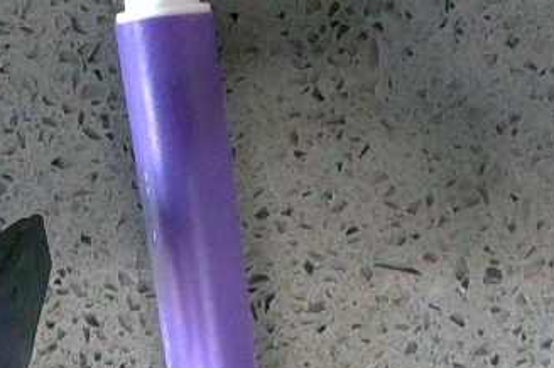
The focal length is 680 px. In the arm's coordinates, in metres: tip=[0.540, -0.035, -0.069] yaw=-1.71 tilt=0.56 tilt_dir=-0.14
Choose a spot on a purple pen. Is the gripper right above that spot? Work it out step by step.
Purple pen: at (169, 53)
Where the gripper would land: (302, 230)
Gap right in the picture: about -0.022 m
Gap up in the picture: about 0.028 m
Picture right, in the arm's axes = (cos(yaw), sin(yaw)) = (cos(-1.71), sin(-1.71)) = (-0.139, -0.990)
Picture up, in the arm's axes = (-sin(yaw), cos(yaw)) = (0.990, -0.139)
Move = gap right * picture right + gap up * picture up = -0.022 * (-0.139, -0.990) + 0.028 * (0.990, -0.139) = (0.031, 0.018) m
Goal = tip + move = (0.540, -0.035) + (0.031, 0.018) = (0.571, -0.017) m
Distance to move = sqrt(0.031^2 + 0.018^2) = 0.036 m
Lined up (within 0.02 m)? 0.036 >= 0.02, so no
